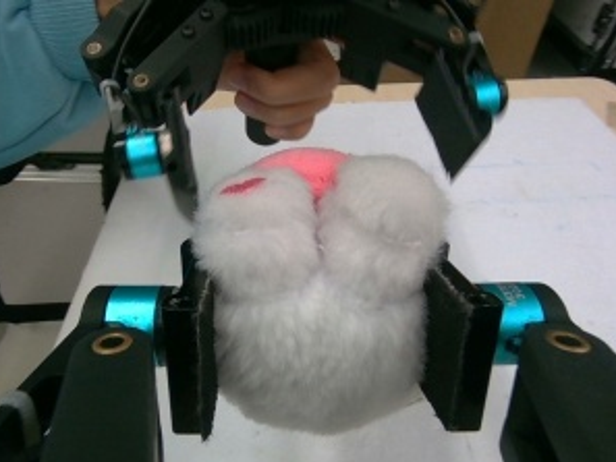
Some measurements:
**Question:** I'm curious how wide the plush toy at (320, 235) is. Give it in cm. Just the number.
**Answer:** 4.2

**Question:** What's the biggest dimension of the plush toy at (320, 235) in cm? Just the number.
**Answer:** 6.4

**Question:** what depth is the plush toy at (320, 235) at
Give it in cm. Just the number.
**Answer:** 9.0

